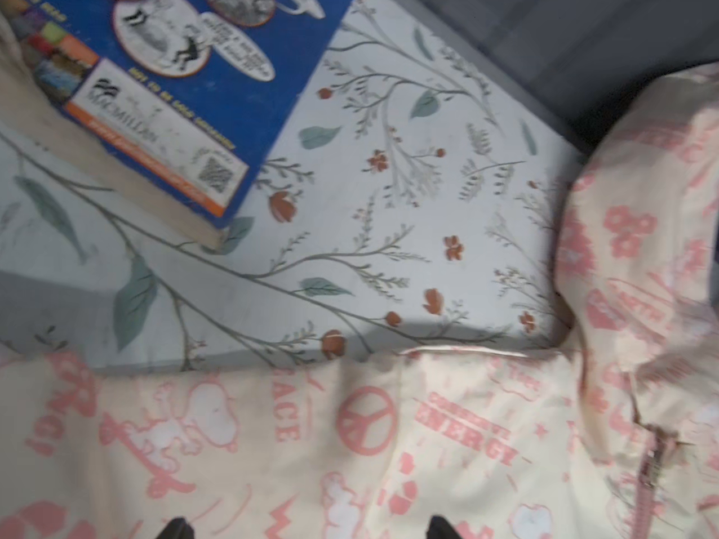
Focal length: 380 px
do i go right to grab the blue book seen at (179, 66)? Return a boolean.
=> False
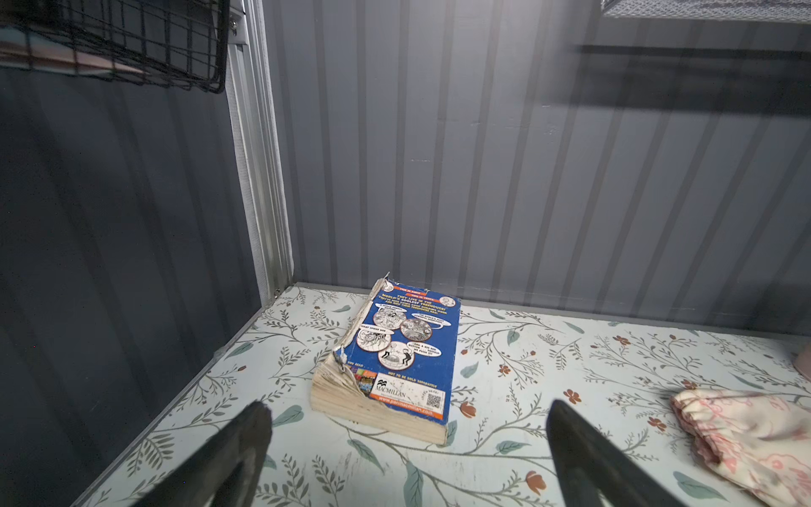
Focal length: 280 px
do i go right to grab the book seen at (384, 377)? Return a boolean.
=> False
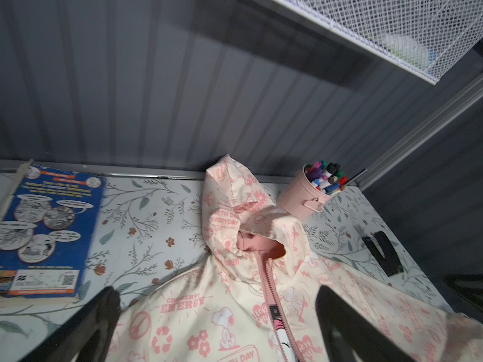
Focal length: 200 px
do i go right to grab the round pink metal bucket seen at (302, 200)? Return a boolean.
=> True
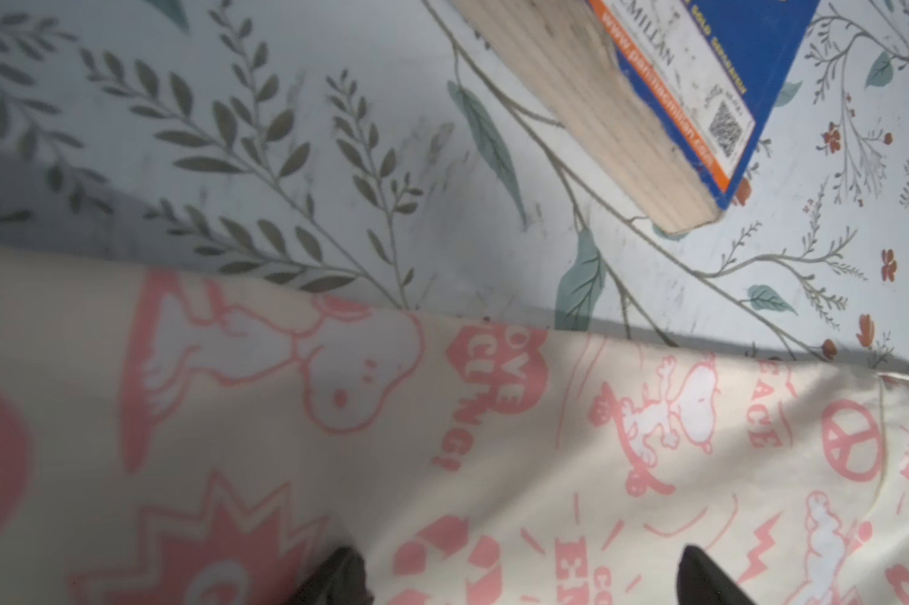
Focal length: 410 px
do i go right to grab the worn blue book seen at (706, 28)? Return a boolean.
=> True
